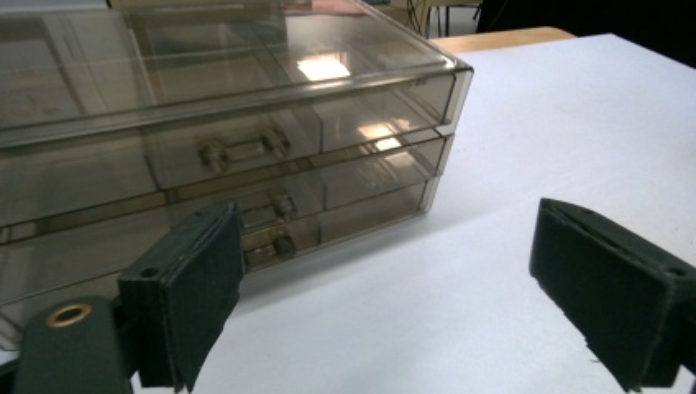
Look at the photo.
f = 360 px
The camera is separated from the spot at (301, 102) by 0.147m.
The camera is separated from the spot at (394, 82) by 0.163m.
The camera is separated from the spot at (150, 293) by 0.061m.
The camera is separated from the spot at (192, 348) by 0.070m.
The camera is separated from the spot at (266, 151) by 0.151m.
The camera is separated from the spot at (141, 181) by 0.136m.
